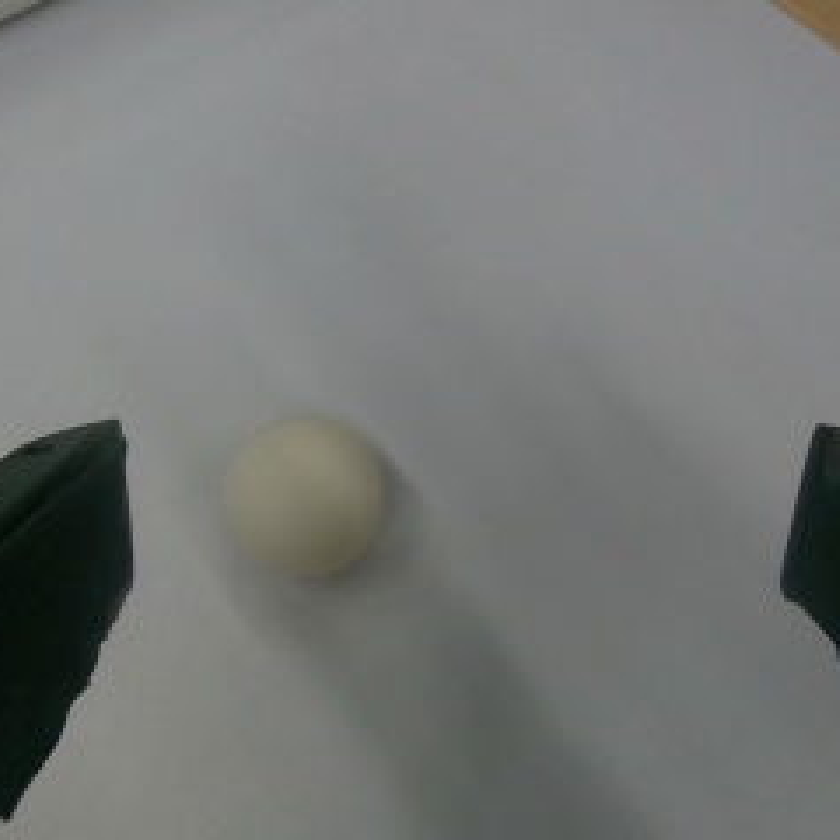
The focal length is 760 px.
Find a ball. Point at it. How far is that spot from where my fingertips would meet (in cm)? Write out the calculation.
Where the fingertips would meet: pixel (440, 463), depth ≈ 11.2 cm
Ball: pixel (306, 495), depth ≈ 17.5 cm
Ahead = object depth - fingertip depth = 17.5 - 11.2 = 6.3 cm
Right of the fingertips ≈ -2.6 cm
Down from the fingertips ≈ 1.1 cm
Distance = sqrt(ahead^2 + right^2 + down^2) = sqrt(6.3^2 + (-2.6)^2 + 1.1^2) = 6.9 cm
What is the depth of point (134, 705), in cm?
19.1
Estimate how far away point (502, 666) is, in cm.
19.7
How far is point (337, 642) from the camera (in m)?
0.198
